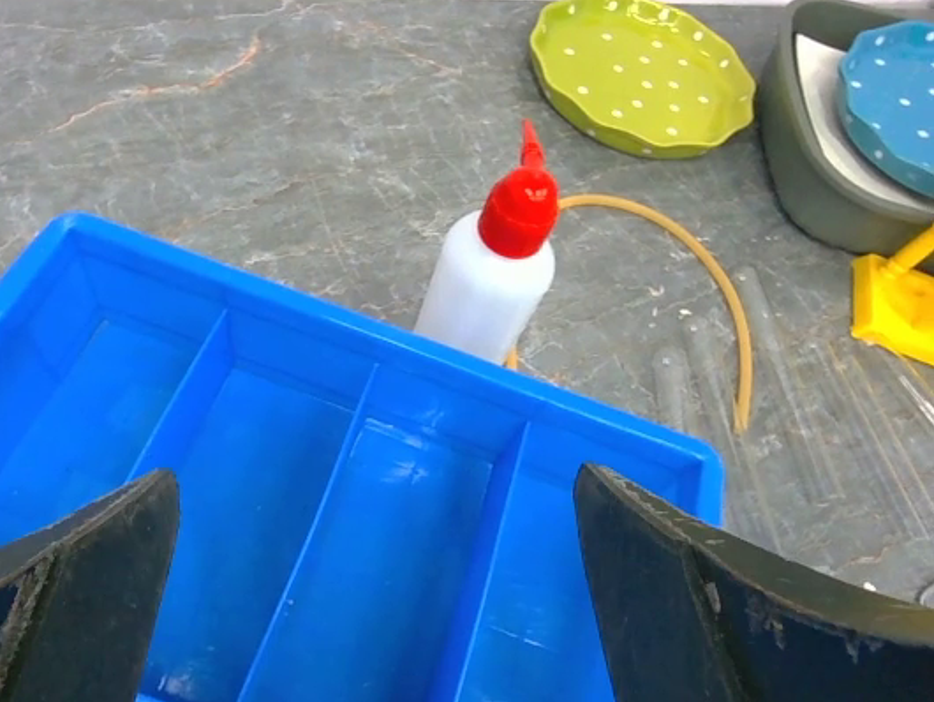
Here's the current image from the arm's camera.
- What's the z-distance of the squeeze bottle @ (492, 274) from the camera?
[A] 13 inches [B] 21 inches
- [A]
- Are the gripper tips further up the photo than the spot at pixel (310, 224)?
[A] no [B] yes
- [A]
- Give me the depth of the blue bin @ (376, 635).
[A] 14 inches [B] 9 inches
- [A]
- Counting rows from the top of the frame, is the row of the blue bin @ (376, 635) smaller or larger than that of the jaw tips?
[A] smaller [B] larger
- [B]
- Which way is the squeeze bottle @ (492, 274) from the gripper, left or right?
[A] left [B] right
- [B]
